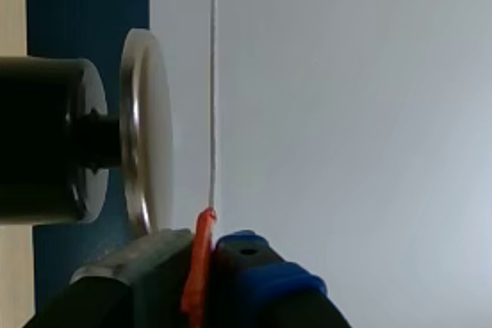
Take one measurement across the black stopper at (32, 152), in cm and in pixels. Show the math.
Actual size: about 3.5 cm
Edges: (32, 57), (32, 223)
Apparent size = 223 - 57 = 166 px
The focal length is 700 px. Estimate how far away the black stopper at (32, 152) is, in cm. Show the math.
Distance from the camera = focal length * actual size / apparent size = 700 * 3.5 / 166 = 14.8 cm
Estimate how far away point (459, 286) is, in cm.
205.2
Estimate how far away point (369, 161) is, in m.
1.51
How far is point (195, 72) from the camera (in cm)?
127.0
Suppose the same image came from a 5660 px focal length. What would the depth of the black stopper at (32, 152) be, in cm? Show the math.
Distance from the camera = focal length * actual size / apparent size = 5660 * 3.5 / 166 = 119.3 cm
